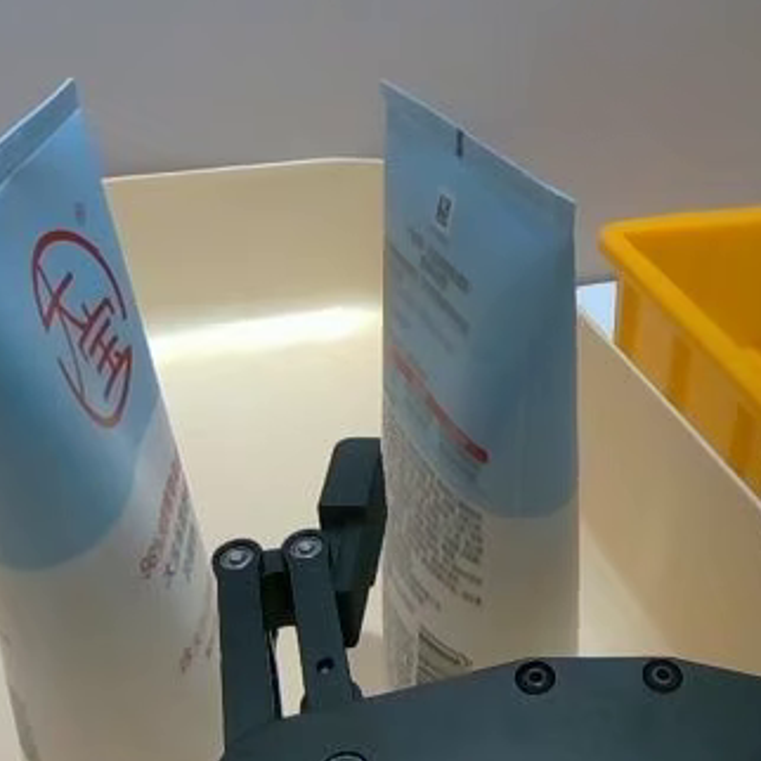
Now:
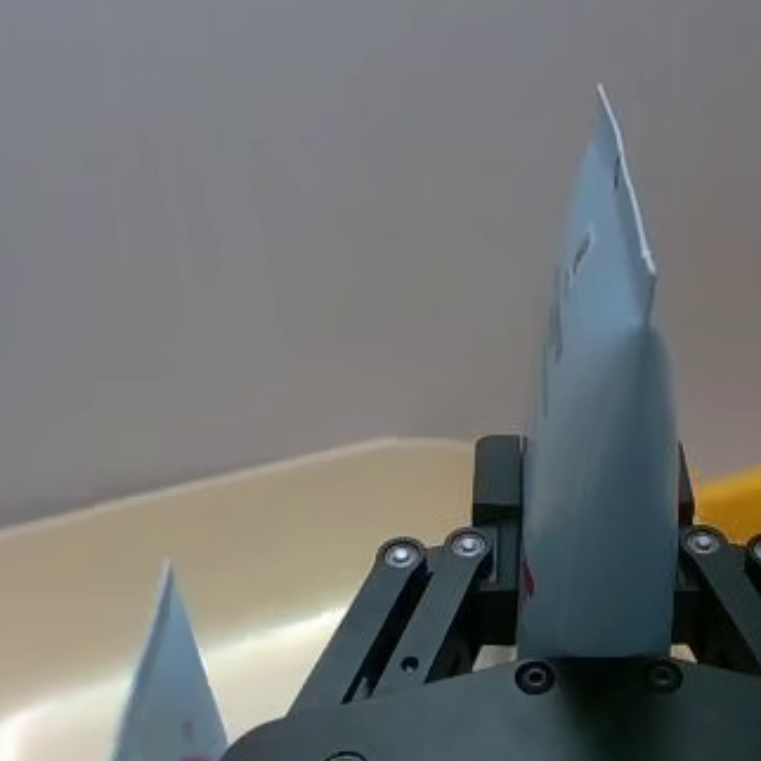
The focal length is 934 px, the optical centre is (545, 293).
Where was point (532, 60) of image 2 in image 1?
out of view
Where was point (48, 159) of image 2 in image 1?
out of view
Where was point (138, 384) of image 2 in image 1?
[103, 68]
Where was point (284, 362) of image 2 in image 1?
[248, 65]
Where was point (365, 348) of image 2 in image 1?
[328, 62]
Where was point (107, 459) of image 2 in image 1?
hidden
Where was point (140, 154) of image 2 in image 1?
out of view
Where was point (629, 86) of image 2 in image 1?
out of view
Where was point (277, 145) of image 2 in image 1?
out of view
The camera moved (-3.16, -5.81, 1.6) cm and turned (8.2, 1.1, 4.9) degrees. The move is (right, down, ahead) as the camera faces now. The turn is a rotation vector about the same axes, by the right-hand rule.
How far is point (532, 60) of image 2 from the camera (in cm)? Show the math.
Same point in image 1: out of view, so can't triangulate
Depth by eye ≈ 39.4 cm
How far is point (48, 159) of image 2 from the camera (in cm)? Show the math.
Same point in image 1: out of view, so can't triangulate
Depth by eye ≈ 33.4 cm
